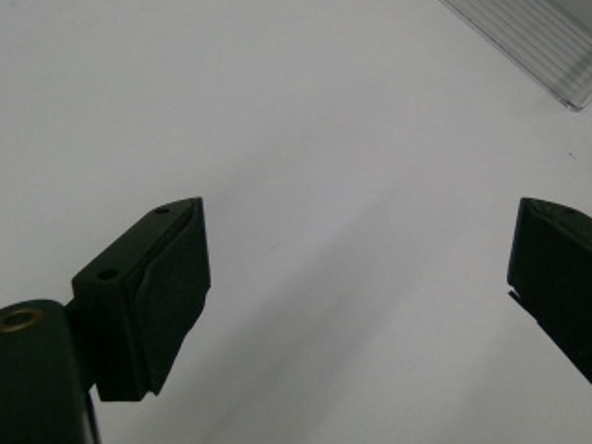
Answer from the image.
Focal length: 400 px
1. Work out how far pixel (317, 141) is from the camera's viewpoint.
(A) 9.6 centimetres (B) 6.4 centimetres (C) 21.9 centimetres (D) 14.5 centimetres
C
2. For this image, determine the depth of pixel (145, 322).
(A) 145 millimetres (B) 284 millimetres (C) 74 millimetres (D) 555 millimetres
C
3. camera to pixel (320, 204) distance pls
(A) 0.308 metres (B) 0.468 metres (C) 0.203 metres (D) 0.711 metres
C
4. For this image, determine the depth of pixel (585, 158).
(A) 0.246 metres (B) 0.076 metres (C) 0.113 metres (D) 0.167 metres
A
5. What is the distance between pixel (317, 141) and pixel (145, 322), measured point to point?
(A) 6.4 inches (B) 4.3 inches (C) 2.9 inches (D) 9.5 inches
A
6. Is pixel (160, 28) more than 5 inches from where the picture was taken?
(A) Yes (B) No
A
